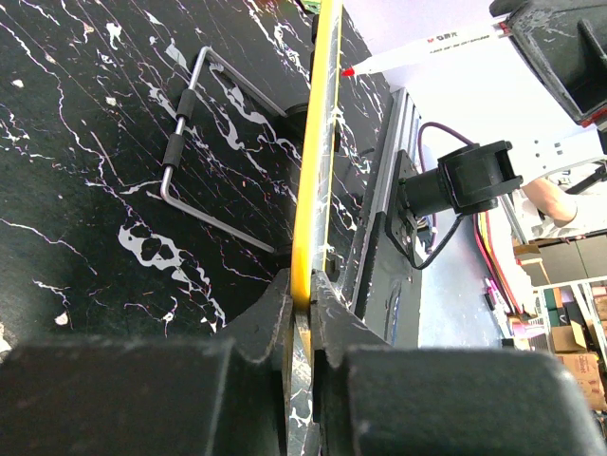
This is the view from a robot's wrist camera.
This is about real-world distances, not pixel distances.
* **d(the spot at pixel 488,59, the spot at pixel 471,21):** 90 mm.
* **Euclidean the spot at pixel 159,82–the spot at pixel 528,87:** 743 mm.
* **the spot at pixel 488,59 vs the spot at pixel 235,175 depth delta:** 383 mm.
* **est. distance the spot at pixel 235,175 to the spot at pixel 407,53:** 165 mm.
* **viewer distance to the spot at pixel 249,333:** 86 mm.
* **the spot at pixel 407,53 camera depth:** 187 mm.
